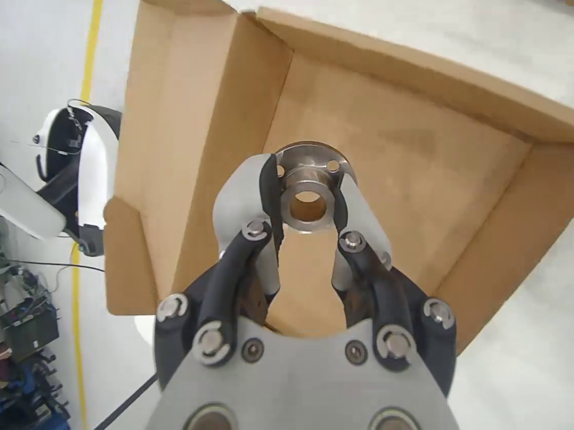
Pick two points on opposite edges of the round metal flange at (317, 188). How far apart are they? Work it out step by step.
Actual span ≈ 4.4 cm
Edges: (313, 142), (321, 227)
Apparent span = √((321 − 313)² + (227 − 142)²) = 85 px
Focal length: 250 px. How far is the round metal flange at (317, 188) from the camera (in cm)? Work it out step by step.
Depth = focal length × actual span / apparent span = 250 × 4.4 / 85 = 12.9 cm
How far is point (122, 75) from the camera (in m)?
1.29
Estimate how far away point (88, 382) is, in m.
2.41
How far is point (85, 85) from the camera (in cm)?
142.2
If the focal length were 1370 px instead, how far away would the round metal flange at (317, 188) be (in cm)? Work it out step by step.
Depth = focal length × actual span / apparent span = 1370 × 4.4 / 85 = 70.9 cm
